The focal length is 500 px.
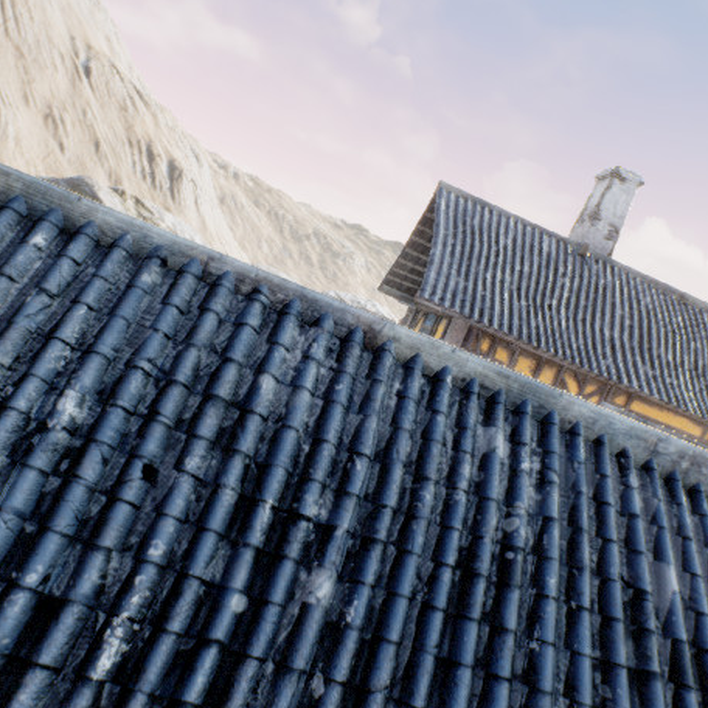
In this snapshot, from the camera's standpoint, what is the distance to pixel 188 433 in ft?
7.55

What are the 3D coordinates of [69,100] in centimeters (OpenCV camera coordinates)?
(-3194, -2850, 5437)

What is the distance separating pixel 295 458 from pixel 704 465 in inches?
104

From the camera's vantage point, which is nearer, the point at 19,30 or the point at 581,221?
the point at 581,221

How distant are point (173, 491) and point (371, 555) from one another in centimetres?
94

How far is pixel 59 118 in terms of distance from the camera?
51.4 m

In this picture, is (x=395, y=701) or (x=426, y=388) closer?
(x=395, y=701)

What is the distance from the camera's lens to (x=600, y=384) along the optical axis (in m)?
11.8

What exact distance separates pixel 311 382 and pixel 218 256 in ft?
2.81

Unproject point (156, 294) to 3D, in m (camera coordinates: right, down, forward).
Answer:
(-1.03, -0.31, 2.55)

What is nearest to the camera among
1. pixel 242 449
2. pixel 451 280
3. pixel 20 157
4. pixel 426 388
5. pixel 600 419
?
pixel 242 449

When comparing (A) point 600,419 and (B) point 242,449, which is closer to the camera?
(B) point 242,449

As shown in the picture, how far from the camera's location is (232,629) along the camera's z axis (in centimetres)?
206

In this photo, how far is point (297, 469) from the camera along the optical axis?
242 cm

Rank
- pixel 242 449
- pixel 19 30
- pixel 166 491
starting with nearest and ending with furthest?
pixel 166 491, pixel 242 449, pixel 19 30

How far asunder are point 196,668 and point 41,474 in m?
0.98

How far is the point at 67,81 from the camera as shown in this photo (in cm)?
5568

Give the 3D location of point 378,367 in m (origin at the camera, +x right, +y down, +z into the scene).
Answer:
(0.13, 0.07, 2.76)

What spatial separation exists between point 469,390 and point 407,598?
1165mm

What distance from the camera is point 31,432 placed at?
2.09 m

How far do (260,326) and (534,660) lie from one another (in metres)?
2.10

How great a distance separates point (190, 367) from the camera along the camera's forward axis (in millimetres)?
2405

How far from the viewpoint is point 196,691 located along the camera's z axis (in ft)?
6.25
